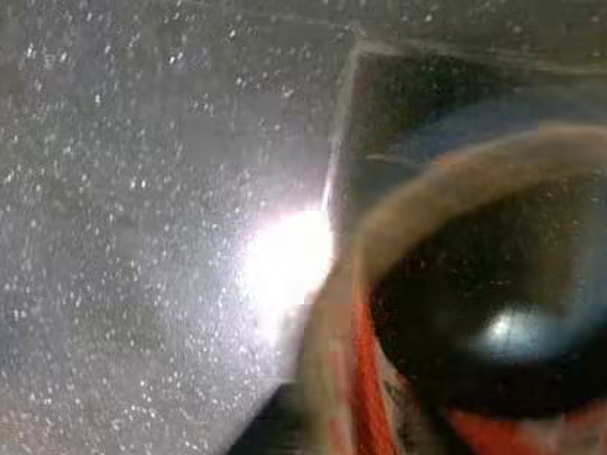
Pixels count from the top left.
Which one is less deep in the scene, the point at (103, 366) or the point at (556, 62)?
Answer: The point at (556, 62)
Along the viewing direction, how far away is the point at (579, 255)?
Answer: 0.101 metres
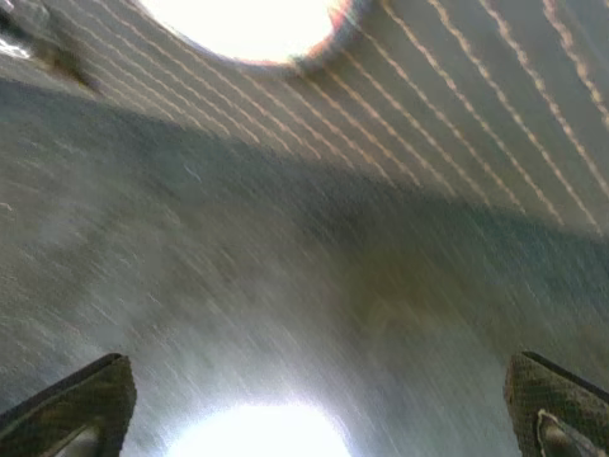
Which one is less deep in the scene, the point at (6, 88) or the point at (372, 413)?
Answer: The point at (372, 413)
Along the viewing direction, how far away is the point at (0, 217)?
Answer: 0.353 metres
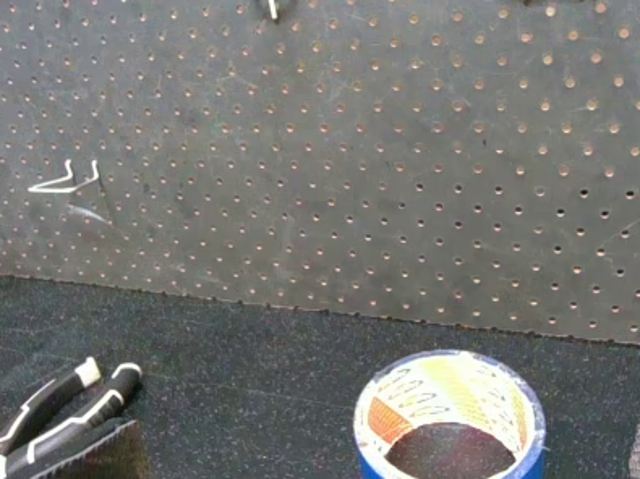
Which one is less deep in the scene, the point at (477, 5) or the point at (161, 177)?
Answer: The point at (477, 5)
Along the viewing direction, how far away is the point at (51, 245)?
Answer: 0.523 metres
